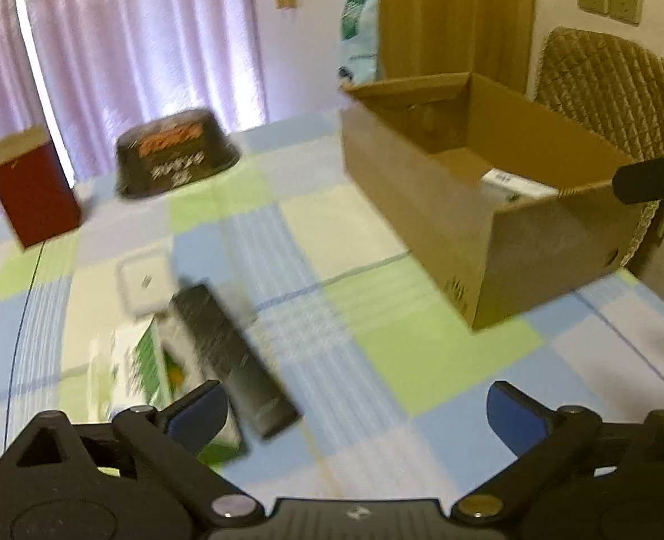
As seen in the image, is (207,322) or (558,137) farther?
(558,137)

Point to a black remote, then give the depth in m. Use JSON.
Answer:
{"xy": [233, 358], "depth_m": 0.324}

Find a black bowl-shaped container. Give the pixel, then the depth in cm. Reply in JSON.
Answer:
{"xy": [176, 160], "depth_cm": 58.6}

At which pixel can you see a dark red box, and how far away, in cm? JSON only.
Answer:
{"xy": [35, 194], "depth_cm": 48.5}

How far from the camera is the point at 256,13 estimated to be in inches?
49.75

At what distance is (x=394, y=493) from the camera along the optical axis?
255mm

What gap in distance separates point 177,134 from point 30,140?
0.743 ft

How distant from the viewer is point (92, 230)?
541mm

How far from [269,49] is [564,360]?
132.1cm

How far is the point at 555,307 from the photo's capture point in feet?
1.208

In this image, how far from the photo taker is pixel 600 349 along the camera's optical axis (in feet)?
1.058

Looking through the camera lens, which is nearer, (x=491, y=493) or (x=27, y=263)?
(x=491, y=493)

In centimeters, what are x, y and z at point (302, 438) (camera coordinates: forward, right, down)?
(29.5, -2.3, 12.4)

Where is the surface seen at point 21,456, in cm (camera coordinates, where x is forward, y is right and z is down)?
(6.5, -6.7, 3.8)

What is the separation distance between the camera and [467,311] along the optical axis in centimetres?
35.3

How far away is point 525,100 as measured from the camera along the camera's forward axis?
0.462 meters

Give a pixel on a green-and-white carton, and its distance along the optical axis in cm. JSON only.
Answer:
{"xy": [143, 369], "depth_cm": 30.0}

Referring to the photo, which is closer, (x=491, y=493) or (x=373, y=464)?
(x=491, y=493)

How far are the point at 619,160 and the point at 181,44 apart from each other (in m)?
1.421

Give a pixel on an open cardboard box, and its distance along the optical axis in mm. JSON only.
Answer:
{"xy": [487, 239], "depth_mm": 294}

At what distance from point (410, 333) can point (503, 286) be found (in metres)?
0.092

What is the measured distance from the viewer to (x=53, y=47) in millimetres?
1069
